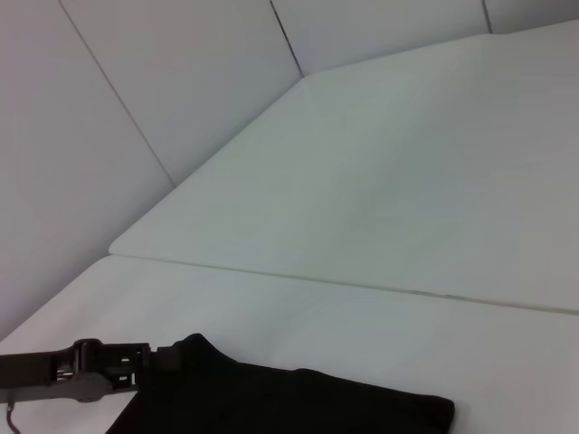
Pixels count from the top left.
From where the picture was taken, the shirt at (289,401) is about 0.413 m away.
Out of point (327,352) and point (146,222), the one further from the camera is point (146,222).
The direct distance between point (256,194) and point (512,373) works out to 0.479 m.
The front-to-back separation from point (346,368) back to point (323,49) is 0.669 m.
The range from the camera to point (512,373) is 0.360 m.
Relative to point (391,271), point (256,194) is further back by 0.275 m.
